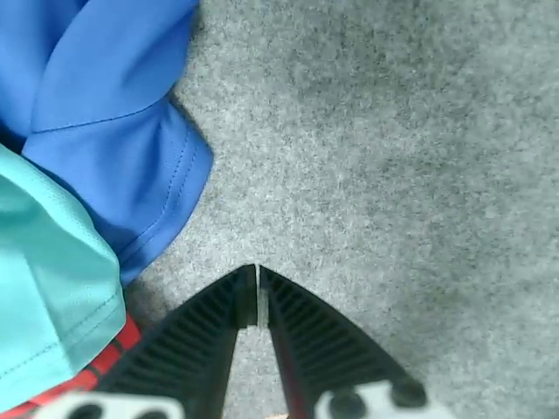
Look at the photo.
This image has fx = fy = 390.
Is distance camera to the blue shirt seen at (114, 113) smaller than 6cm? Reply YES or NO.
NO
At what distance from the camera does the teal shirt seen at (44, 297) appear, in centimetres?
16.1cm
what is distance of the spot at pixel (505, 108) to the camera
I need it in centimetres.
19.3cm
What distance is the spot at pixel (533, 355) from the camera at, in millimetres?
248mm
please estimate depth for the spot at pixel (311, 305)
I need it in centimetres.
10.6cm
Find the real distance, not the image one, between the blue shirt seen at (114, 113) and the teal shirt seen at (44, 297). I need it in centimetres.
8.0cm
